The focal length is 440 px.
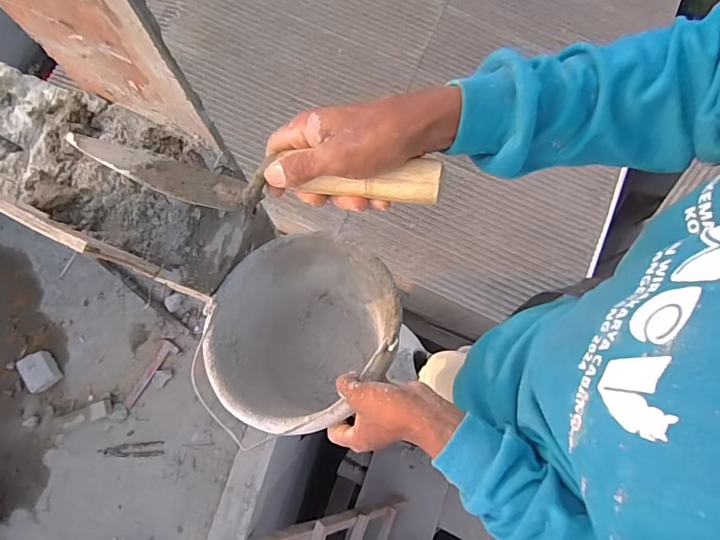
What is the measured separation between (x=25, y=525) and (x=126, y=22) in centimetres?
183.6

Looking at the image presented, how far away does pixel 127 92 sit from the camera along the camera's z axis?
0.39 m

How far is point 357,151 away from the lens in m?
0.29

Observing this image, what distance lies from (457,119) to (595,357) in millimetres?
180

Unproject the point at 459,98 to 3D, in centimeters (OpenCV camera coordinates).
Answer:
(6.4, -11.3, 29.9)

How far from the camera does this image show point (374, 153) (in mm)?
296

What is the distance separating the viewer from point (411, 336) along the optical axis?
128.3 cm

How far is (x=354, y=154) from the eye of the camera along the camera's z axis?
295 millimetres

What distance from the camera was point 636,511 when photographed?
0.775 ft

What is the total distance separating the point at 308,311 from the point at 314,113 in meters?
0.41

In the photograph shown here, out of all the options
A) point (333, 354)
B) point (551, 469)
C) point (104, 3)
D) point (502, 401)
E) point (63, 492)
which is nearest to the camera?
point (104, 3)

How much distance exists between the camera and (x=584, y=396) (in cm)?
29.5

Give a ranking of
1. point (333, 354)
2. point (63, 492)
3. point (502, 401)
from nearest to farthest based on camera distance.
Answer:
point (502, 401), point (333, 354), point (63, 492)

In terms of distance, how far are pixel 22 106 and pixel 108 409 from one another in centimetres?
134.4

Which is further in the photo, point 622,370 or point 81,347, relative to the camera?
point 81,347

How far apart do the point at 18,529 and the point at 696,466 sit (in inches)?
77.01

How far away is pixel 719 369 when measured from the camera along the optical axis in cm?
20.9

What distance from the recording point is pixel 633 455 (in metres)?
0.24

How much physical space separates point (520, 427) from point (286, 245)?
0.34 m

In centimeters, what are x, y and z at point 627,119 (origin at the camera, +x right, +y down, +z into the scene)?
(18.3, -10.4, 32.5)

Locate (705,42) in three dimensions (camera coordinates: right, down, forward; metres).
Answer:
(0.221, -0.147, 0.306)

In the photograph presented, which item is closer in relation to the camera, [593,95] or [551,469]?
[593,95]

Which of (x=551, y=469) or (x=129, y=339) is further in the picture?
(x=129, y=339)
